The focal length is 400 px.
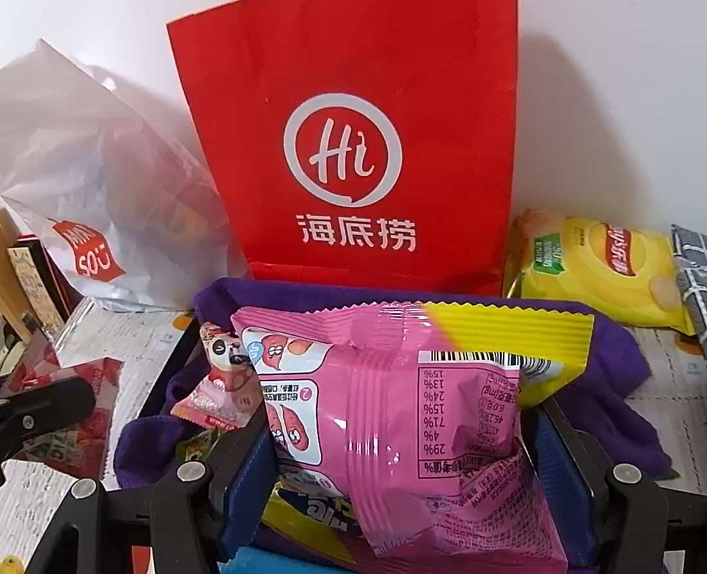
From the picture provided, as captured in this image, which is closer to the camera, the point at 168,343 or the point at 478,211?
the point at 478,211

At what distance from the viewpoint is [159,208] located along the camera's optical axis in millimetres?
324

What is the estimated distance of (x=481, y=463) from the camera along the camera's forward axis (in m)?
0.087

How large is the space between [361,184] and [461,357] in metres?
0.195

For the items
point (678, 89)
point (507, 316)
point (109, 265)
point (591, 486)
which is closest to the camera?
point (591, 486)

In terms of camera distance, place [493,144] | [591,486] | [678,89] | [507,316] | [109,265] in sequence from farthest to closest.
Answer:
[109,265] → [678,89] → [493,144] → [507,316] → [591,486]

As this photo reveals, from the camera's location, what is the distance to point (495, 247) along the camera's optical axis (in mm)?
267

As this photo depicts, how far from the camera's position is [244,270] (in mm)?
396

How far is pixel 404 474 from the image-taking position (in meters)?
0.083

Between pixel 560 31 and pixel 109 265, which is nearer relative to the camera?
pixel 560 31

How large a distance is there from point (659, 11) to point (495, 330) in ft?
1.130

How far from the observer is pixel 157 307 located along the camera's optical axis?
1.316 ft

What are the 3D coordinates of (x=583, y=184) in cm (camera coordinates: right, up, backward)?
(22.4, 10.3, -33.6)

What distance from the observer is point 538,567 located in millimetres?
80

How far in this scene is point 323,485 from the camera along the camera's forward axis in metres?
0.092

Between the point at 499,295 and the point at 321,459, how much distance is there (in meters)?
0.249

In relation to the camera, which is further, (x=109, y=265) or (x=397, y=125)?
(x=109, y=265)

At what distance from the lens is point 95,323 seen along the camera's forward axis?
0.414 metres

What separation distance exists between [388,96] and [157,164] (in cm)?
22.7

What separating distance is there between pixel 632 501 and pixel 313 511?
0.083 m

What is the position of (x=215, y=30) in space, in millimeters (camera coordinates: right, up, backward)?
(-96, 164, -207)

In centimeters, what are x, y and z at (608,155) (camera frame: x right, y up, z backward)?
(24.0, 12.9, -30.8)

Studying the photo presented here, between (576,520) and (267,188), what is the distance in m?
0.285
